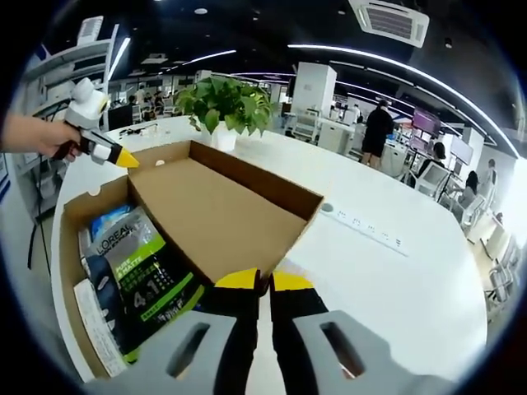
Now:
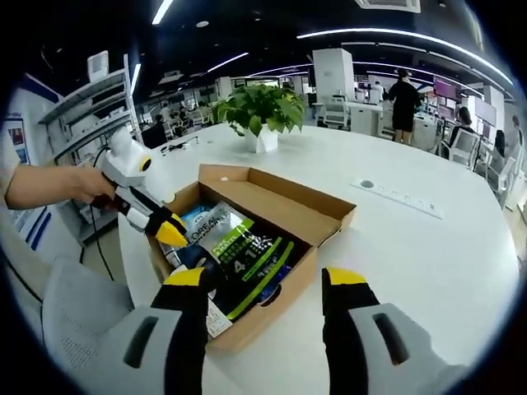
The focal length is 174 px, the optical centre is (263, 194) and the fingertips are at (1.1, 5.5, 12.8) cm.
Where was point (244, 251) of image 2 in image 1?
[147, 282]
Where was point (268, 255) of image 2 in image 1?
[173, 294]
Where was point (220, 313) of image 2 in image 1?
[115, 353]
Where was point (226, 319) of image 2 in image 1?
[121, 362]
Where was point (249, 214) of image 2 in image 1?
[161, 231]
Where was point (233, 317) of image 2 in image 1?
[130, 359]
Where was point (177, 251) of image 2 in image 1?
[87, 259]
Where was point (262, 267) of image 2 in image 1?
[164, 309]
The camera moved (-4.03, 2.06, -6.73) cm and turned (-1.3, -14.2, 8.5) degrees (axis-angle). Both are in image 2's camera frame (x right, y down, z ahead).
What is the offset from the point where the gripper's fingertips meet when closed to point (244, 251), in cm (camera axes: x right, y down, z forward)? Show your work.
Same point in image 1: (147, 282)
Lens distortion: too large to triangulate
Depth by eye ~ 21.5 cm
Right of the camera ~ -2.5 cm
Down from the camera ~ 7.4 cm
Offset = (right, down, depth) - fingertips = (-2.5, 7.4, 21.5) - (1.1, 5.5, 12.8) = (-3.6, 1.9, 8.7) cm
Between the fingers? no
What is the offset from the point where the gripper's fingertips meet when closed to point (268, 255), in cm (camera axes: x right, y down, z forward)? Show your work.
Same point in image 1: (173, 294)
Lens distortion: too large to triangulate
Depth by eye ~ 20.3 cm
Right of the camera ~ 0.6 cm
Down from the camera ~ 7.4 cm
Offset = (right, down, depth) - fingertips = (0.6, 7.4, 20.3) - (1.1, 5.5, 12.8) = (-0.5, 1.9, 7.5) cm
Between the fingers? no
